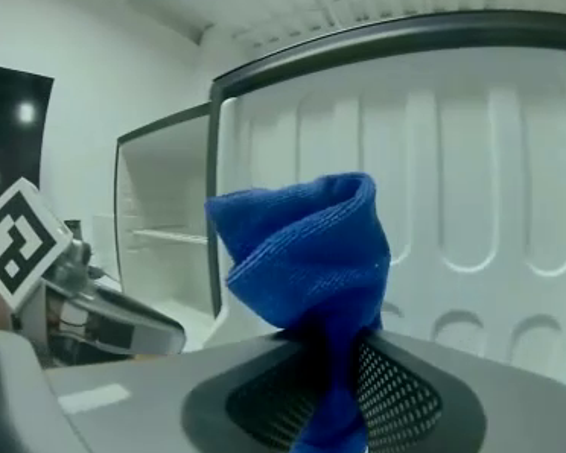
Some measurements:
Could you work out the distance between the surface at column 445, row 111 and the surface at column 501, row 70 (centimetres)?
About 5.5 cm
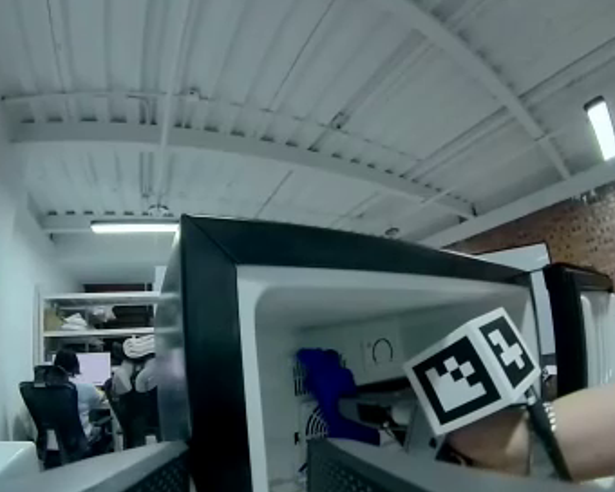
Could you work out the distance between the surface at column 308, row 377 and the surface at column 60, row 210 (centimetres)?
About 375.6 cm
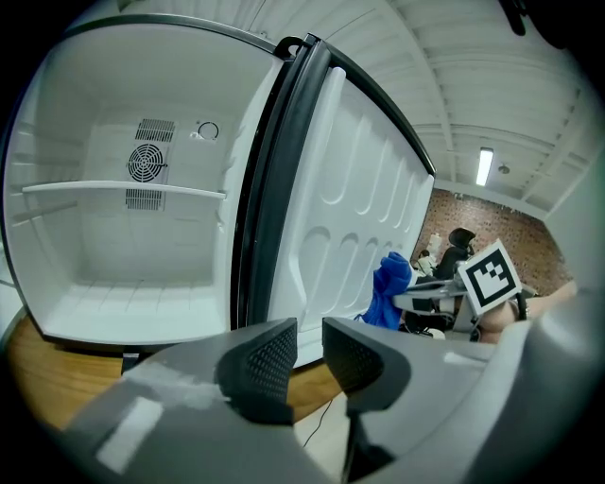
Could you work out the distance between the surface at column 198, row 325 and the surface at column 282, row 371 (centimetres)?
About 20.8 cm
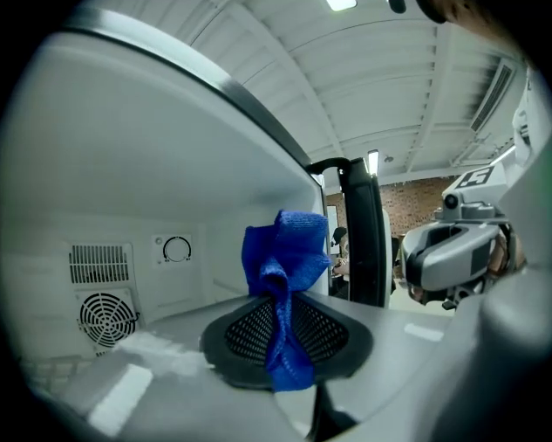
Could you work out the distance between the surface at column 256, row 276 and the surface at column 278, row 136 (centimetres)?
About 9.9 cm
